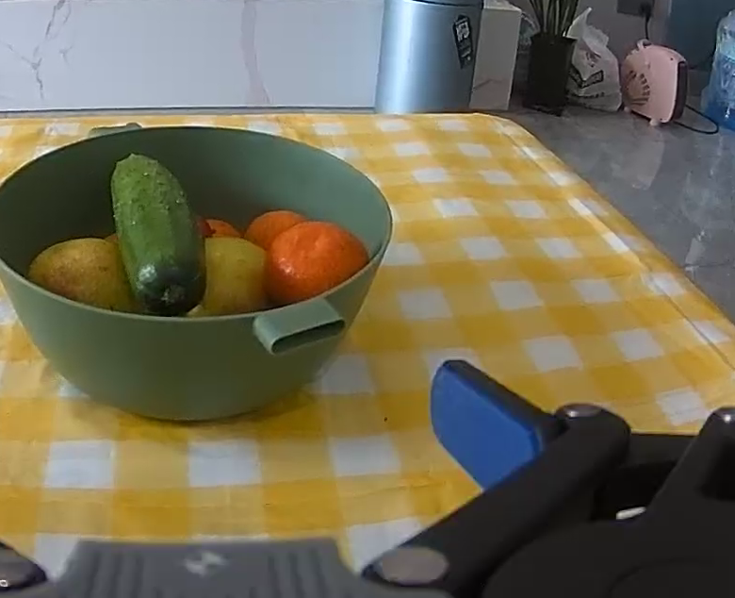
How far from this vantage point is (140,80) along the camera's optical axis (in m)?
1.675

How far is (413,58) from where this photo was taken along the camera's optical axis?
1.604 metres

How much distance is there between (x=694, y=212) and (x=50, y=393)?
1.613 m

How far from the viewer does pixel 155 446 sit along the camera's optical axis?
0.298 meters

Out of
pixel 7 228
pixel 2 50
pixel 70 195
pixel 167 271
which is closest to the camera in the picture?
pixel 167 271

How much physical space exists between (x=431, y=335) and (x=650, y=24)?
7.625 ft

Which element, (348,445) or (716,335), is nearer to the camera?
(348,445)

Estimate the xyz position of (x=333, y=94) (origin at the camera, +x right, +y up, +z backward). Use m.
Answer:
(-0.083, 0.540, -1.831)

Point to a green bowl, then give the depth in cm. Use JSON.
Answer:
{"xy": [208, 368], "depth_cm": 27.1}

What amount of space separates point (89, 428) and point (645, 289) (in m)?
0.357

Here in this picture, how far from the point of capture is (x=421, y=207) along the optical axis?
52.2 centimetres

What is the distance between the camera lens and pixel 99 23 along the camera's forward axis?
1.566 m

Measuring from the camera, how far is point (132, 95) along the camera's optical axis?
168.9 cm

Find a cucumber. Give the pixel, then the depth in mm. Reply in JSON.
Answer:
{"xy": [158, 236], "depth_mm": 281}

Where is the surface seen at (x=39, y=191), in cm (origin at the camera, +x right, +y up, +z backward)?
(-17.3, 5.5, -34.2)

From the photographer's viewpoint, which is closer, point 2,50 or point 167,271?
point 167,271

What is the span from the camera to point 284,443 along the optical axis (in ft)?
1.027

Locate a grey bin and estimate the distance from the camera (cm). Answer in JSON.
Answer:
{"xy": [430, 42], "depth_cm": 156.8}

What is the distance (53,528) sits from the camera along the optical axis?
0.828 ft

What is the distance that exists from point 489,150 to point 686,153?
156.7 centimetres
